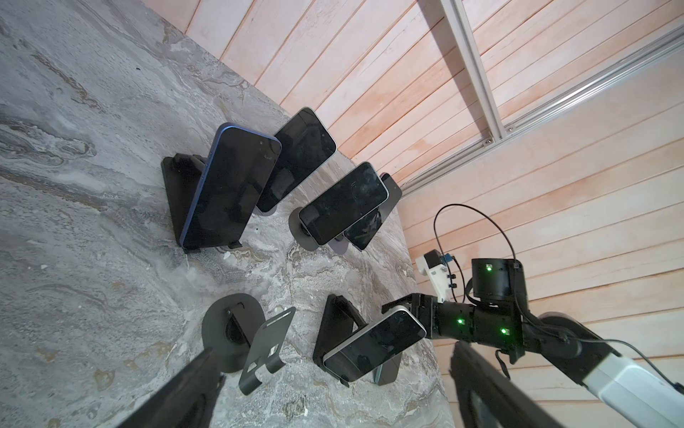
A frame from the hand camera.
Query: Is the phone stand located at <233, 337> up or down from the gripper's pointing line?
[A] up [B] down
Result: B
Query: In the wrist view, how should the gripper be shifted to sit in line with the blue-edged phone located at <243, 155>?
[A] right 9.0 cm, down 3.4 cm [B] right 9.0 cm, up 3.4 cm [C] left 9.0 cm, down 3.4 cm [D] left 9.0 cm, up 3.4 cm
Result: D
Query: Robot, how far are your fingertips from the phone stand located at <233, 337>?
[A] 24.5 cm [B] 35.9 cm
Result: A
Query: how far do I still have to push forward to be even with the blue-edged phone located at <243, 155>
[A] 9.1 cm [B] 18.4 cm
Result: B
